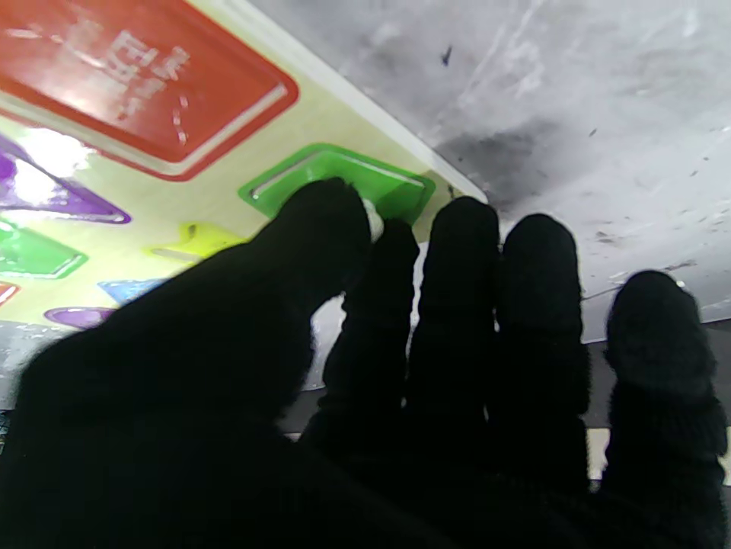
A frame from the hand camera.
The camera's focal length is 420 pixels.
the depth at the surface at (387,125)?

9.2 centimetres.

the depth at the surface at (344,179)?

10.9 centimetres.

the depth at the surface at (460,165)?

11.2 centimetres.

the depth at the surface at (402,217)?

12.6 centimetres.

